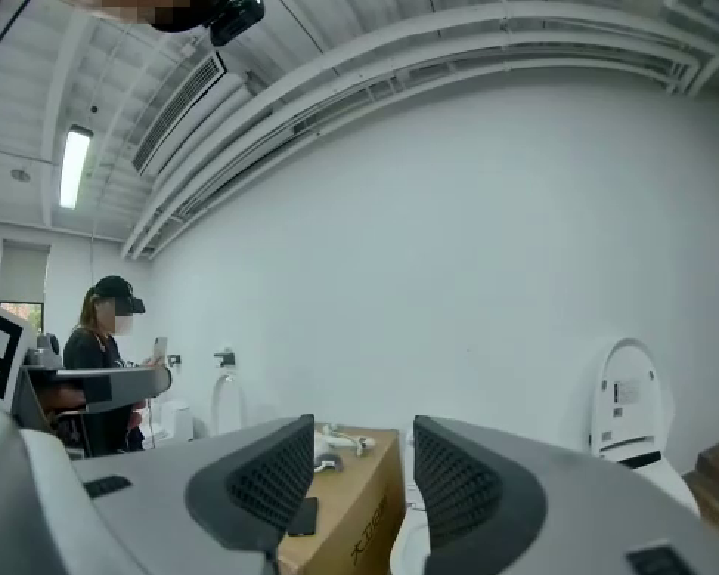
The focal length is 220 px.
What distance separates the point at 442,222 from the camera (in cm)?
107.5

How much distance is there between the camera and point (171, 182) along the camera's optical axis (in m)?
1.529

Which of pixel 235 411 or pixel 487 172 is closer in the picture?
pixel 487 172

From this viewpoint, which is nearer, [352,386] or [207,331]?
[352,386]

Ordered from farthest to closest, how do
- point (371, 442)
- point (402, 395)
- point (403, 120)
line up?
point (403, 120), point (402, 395), point (371, 442)

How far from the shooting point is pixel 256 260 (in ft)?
5.335

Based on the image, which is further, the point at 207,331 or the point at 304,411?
the point at 207,331

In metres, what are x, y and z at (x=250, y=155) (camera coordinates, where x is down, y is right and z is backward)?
(-1.068, -0.864, -1.586)

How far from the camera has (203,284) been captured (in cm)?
196.7

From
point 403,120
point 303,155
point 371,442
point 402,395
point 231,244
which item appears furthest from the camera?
point 231,244

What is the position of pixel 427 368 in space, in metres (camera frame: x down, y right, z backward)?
(0.391, 0.332, -1.009)

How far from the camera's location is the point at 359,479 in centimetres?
64.8

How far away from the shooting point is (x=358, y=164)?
134.0cm

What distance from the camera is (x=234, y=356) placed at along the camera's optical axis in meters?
1.635

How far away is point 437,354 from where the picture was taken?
39.27 inches

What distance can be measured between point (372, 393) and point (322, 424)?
1.294 ft

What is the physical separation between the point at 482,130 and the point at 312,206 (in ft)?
3.664

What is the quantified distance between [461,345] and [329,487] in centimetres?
81.8

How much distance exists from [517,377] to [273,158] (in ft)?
6.753

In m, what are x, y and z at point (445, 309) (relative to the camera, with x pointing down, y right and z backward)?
(0.100, 0.407, -1.015)

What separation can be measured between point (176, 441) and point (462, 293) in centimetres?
268.5

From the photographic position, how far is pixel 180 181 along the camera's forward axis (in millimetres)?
1534

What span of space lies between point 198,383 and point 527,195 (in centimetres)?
302.3
